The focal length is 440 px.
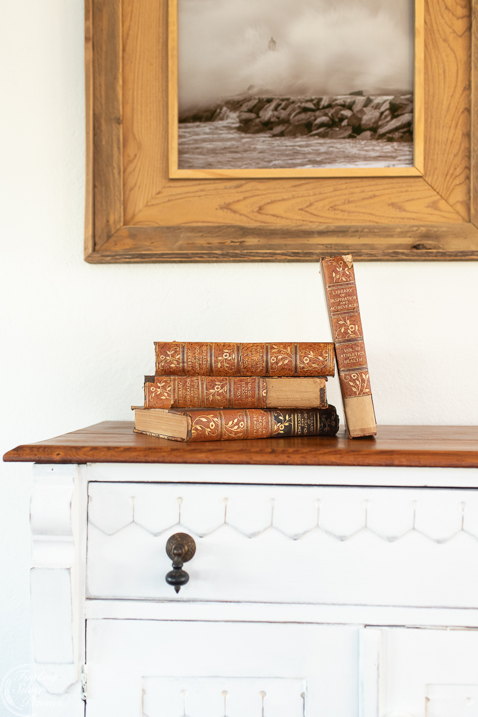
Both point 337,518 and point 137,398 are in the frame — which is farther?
point 137,398

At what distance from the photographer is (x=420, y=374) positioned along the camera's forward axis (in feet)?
3.22

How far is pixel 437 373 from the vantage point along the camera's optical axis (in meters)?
0.98

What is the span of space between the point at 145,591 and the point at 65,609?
4.0 inches

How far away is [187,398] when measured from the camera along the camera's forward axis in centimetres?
67

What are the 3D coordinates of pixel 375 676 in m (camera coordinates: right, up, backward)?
(0.18, -0.41, -0.57)

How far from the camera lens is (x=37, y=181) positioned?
1.01 metres

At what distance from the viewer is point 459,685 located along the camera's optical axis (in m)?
0.57

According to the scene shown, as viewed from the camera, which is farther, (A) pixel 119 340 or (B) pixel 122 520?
(A) pixel 119 340

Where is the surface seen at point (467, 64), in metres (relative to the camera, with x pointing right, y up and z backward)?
(0.49, 0.63, -0.94)

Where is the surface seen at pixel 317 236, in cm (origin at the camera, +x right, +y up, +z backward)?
(17, 26, -96)

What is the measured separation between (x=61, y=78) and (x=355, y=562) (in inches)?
44.8

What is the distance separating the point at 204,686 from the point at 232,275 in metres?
0.74

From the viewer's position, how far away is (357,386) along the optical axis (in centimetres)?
68

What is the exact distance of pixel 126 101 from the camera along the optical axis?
38.2 inches

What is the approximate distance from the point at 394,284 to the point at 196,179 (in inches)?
19.5

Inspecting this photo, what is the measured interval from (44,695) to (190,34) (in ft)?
3.98

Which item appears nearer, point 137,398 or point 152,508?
point 152,508

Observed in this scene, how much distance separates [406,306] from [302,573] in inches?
24.9

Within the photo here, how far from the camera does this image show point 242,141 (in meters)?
0.97

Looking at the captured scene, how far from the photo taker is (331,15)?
950 mm
